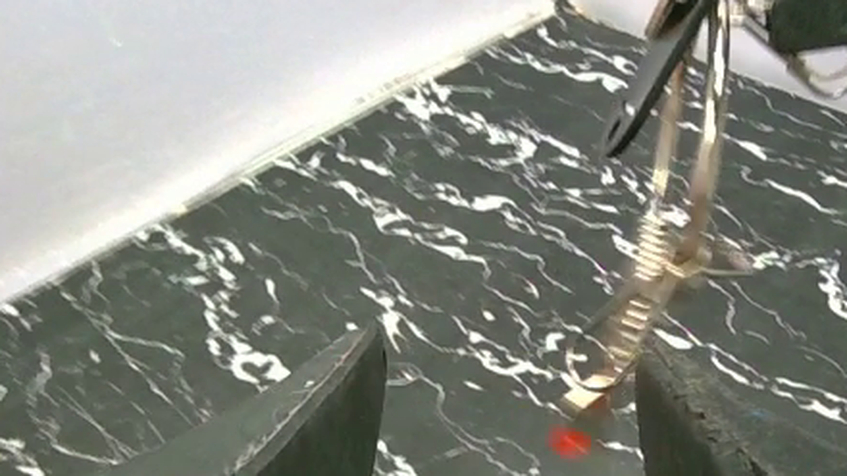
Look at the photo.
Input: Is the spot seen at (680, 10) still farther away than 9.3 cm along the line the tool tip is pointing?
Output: No.
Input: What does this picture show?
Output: It shows an open gripper over a black and white marbled surface, with a blurry bunch of shiny metallic items on the right.
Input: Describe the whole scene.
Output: Two dark gripper fingers reach in from the bottom over a black marble-patterned surface with white veins. On the right there is a blurry cluster of shiny metallic items with a ring, along with a dark elongated piece with a hole in its end and a small red spot below. A pale, plain surface borders the marble at the upper left.
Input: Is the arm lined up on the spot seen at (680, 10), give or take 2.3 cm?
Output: No.
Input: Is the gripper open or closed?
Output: The gripper is open, with a gap between its two fingers.
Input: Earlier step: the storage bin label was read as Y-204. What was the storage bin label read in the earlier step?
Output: It was Y-204.
